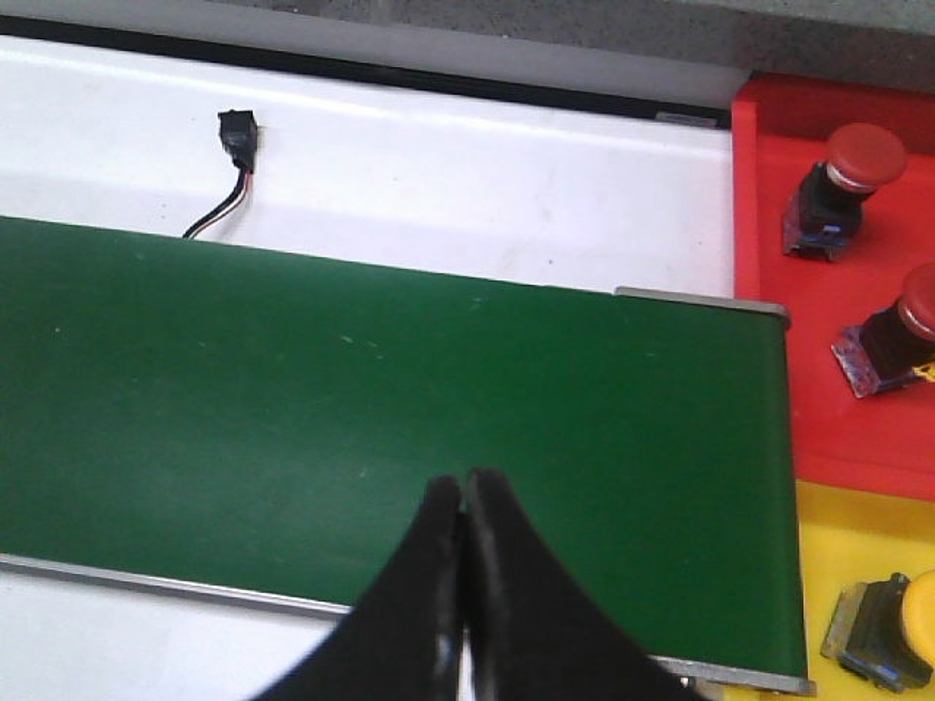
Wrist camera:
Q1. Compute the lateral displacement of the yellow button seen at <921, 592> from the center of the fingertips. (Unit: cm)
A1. right by 16.3 centimeters

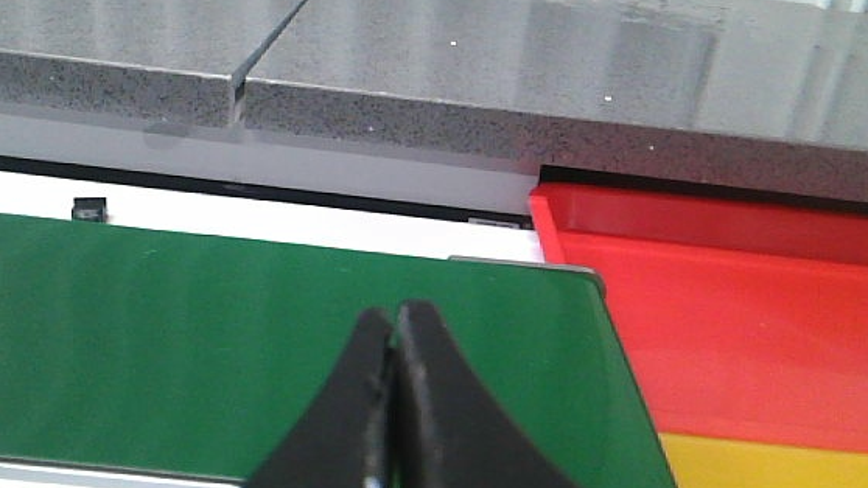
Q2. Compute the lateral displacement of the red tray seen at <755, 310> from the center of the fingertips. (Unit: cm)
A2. right by 22.6 centimeters

